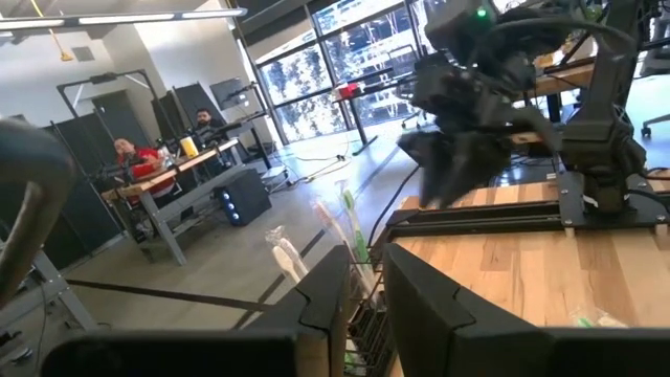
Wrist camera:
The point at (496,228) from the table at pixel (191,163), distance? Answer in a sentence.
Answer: My estimate is 10.4ft.
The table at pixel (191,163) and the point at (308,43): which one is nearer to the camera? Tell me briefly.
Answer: Going with the table at pixel (191,163).
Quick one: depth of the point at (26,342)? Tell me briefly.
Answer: Approximately 8.4ft.
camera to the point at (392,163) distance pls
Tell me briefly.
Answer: 12.1ft or so.
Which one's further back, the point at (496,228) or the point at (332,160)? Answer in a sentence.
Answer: I'd go with the point at (332,160).
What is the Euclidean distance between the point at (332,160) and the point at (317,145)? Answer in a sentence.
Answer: I get 2.1ft.
